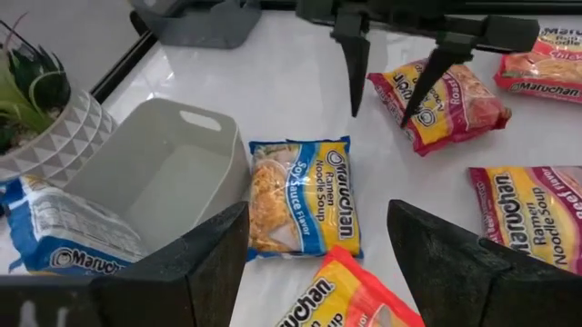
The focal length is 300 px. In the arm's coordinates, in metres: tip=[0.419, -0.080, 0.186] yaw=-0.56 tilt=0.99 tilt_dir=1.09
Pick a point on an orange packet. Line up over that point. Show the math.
Orange packet: at (350, 291)
Spot straight below the gripper: (330, 305)
Offset right in the picture ≈ 0.017 m
Offset up in the picture ≈ 0.011 m
Picture right, in the arm's axes = (cos(yaw), sin(yaw)) = (cos(-0.56), sin(-0.56)) = (0.847, -0.531)
Picture up, in the arm's axes = (-sin(yaw), cos(yaw)) = (0.531, 0.847)
Move = offset right × picture right + offset up × picture up = 0.017 × (0.847, -0.531) + 0.011 × (0.531, 0.847) = (0.020, 0.000) m
Target = tip + move = (0.419, -0.080) + (0.020, 0.000) = (0.439, -0.080) m
Length of the move = √(0.020² + 0.000²) = 0.02000 m
Already lined up (within 0.02 m)? 0.02000 ≥ 0.02, so no
